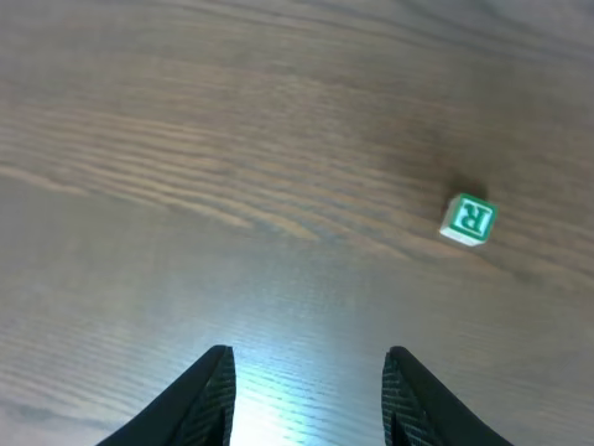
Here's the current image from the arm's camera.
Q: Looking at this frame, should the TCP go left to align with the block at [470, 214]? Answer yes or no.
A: No.
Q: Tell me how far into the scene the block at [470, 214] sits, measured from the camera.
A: 304 mm.
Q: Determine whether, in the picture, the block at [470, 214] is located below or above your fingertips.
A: Above.
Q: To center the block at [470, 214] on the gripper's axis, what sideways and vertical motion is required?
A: Right by 126 mm / down by 56 mm.
